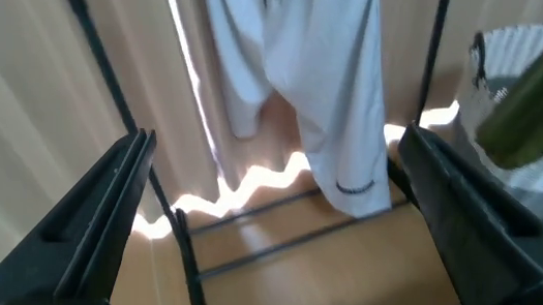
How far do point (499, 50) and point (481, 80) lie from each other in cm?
9.3

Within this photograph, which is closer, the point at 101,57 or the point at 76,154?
the point at 101,57

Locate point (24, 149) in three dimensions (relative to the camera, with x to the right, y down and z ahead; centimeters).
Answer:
(-56.1, -0.7, 73.1)

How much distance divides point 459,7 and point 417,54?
146 mm

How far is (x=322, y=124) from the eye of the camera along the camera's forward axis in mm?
641

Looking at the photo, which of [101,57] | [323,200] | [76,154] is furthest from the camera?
[323,200]

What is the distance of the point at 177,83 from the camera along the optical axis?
0.765 metres

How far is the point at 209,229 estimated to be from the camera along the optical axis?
3.391 feet

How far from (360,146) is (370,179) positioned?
0.092m

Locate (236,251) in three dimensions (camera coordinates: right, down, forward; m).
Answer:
(-0.102, 0.291, 0.983)

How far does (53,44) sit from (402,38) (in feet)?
2.647

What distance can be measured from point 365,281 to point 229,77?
25.08 inches

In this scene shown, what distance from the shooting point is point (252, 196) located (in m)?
1.124

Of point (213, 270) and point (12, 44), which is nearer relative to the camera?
point (12, 44)

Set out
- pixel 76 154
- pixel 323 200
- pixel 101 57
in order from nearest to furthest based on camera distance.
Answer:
pixel 101 57 < pixel 76 154 < pixel 323 200

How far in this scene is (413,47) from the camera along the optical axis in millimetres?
912

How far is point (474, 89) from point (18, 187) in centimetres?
111.7

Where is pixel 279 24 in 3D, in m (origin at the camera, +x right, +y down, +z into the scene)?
(0.014, -0.220, 0.577)

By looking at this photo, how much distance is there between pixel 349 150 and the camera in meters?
0.650

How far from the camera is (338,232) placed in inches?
39.62

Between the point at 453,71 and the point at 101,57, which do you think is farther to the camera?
the point at 453,71

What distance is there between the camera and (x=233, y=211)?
42.70 inches

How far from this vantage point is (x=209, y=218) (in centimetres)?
108.6
